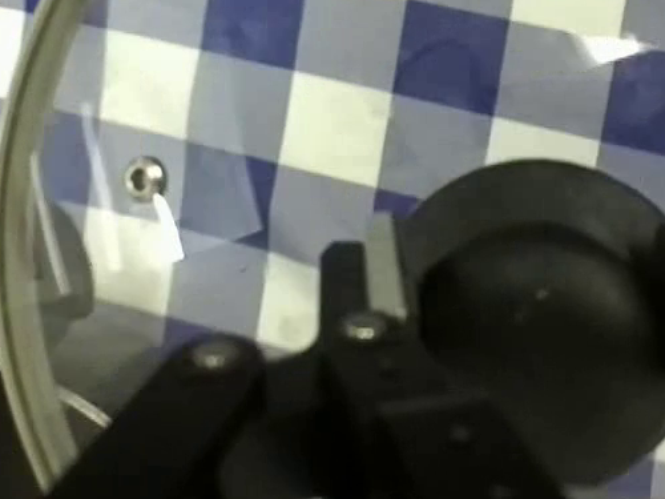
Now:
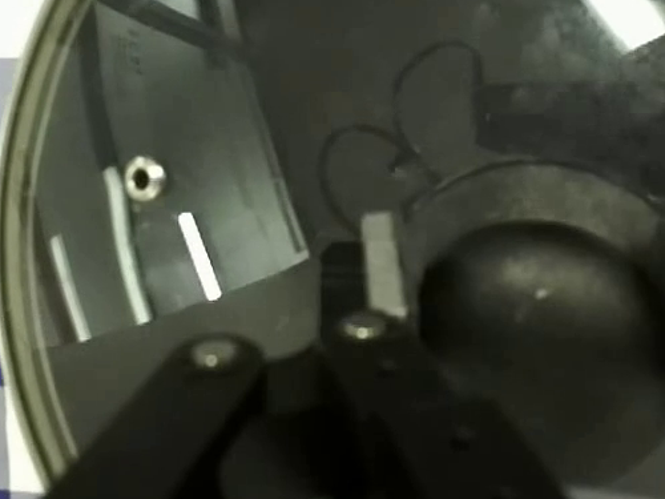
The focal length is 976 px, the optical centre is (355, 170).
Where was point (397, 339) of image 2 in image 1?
on the gripper
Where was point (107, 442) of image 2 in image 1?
on the gripper
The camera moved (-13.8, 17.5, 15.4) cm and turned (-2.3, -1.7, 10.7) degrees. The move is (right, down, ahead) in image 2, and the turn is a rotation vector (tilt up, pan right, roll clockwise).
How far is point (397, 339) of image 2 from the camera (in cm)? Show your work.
Match in image 1: it moves with the camera, so can't triangulate
Depth by eye: about 12.4 cm
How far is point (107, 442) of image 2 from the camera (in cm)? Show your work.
Match in image 1: it moves with the camera, so can't triangulate
Depth by eye: about 10.3 cm
